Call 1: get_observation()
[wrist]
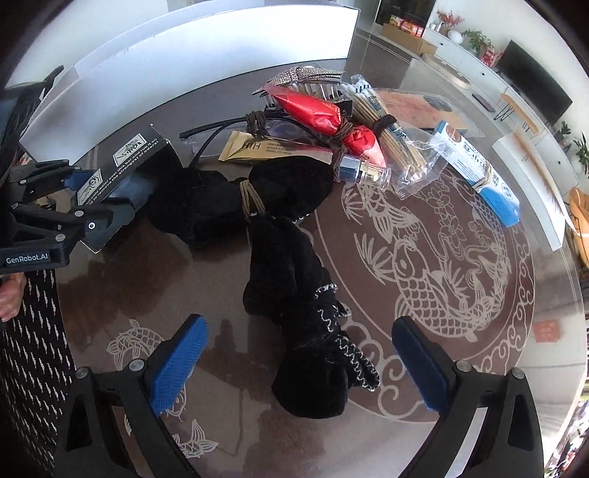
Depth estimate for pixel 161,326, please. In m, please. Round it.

roughly 0.13 metres

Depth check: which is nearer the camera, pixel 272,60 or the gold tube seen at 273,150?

the gold tube seen at 273,150

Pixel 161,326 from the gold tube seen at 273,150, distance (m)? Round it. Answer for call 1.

roughly 0.15 metres

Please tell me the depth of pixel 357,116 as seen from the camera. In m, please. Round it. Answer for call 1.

roughly 0.19 metres

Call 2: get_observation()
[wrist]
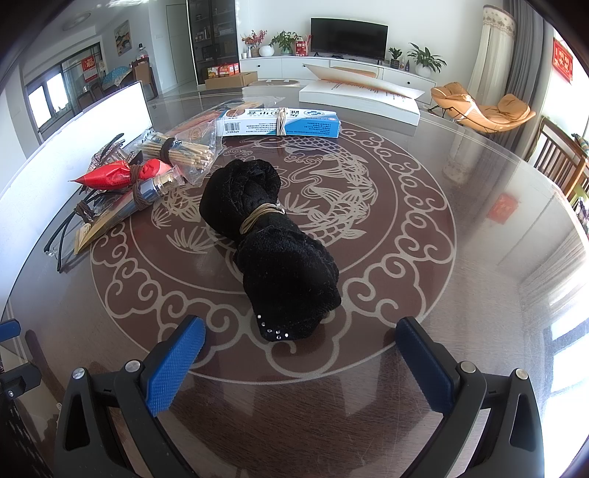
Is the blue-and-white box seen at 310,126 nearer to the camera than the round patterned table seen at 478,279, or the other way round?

the round patterned table

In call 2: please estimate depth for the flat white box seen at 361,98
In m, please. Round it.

roughly 0.29 metres

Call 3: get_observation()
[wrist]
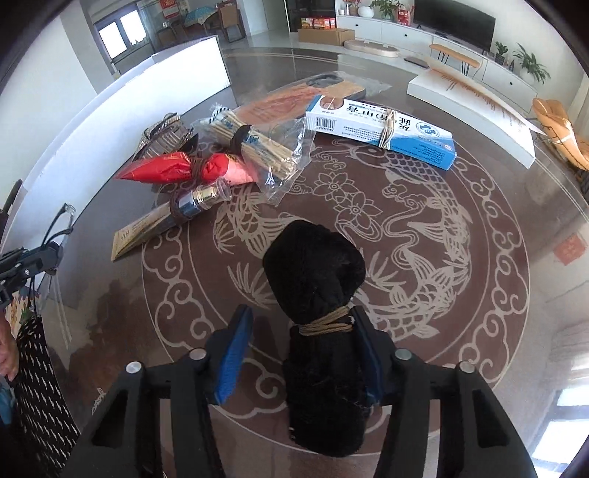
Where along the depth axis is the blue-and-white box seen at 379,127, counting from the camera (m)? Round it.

roughly 0.16 metres

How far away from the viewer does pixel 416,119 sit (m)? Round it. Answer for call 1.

roughly 0.20 metres

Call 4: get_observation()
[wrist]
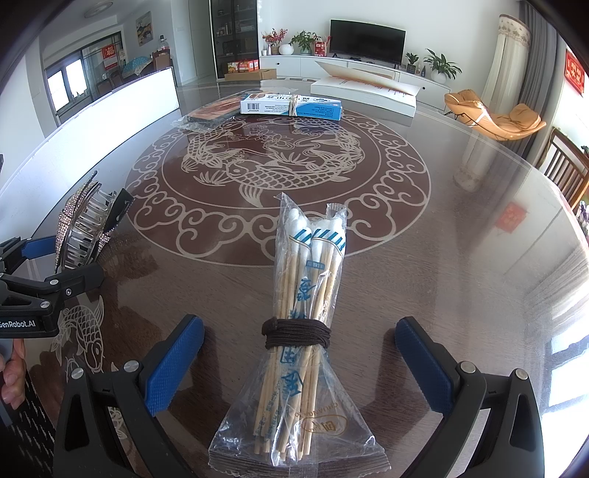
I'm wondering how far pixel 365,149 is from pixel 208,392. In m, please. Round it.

roughly 0.25 metres

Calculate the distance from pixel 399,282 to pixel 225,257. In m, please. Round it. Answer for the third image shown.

roughly 0.12 metres

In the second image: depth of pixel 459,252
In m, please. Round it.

roughly 0.14 metres

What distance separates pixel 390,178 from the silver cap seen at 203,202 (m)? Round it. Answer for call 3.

roughly 0.15 metres

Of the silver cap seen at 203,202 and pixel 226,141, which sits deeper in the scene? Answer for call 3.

pixel 226,141

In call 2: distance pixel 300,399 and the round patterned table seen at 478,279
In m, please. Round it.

roughly 0.14 metres

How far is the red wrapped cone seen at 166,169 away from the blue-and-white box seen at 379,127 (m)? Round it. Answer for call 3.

roughly 0.18 metres

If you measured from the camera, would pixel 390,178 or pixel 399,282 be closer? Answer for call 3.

pixel 399,282

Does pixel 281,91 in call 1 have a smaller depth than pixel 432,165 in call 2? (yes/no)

yes

